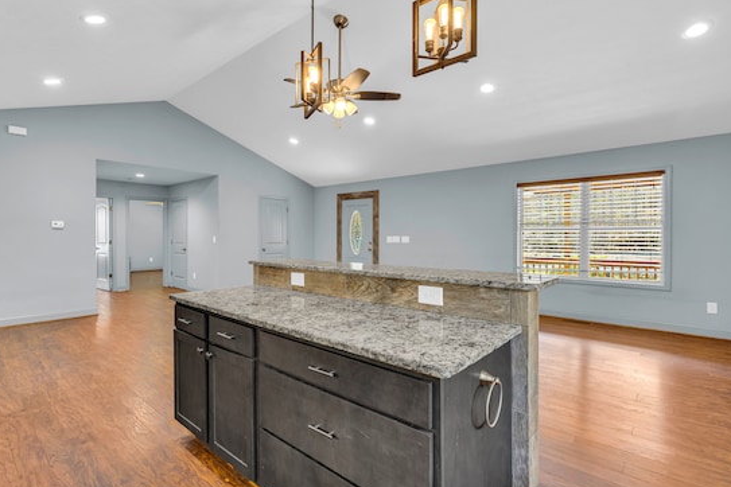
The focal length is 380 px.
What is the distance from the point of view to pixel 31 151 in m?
4.77

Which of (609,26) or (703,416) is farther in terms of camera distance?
(609,26)

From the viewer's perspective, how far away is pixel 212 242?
23.5 ft

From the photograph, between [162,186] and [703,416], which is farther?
[162,186]

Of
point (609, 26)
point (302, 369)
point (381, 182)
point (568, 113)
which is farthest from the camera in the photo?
point (381, 182)

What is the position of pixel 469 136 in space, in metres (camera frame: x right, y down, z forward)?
(1.43, -1.49, 5.37)

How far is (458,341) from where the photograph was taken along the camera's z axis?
4.46ft

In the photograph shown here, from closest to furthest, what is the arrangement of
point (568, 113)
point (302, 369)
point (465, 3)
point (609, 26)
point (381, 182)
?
1. point (302, 369)
2. point (465, 3)
3. point (609, 26)
4. point (568, 113)
5. point (381, 182)

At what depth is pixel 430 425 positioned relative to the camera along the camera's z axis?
114cm

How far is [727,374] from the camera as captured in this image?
11.3 feet

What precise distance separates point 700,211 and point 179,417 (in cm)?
572

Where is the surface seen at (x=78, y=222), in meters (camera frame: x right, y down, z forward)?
(-4.05, -0.29, 5.21)

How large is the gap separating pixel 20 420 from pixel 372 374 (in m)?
2.65

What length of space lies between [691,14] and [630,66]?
649 mm

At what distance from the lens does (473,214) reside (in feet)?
20.7

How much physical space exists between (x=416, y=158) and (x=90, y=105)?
16.1 ft

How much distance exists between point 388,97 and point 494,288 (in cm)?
225

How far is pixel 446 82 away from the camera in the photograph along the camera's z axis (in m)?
4.29

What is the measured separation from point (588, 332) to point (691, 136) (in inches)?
102

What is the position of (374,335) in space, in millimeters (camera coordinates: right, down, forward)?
(32, 342, 1417)

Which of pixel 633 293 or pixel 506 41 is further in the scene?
pixel 633 293

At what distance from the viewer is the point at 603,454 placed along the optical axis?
7.21 feet

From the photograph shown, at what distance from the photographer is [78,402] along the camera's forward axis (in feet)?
8.77
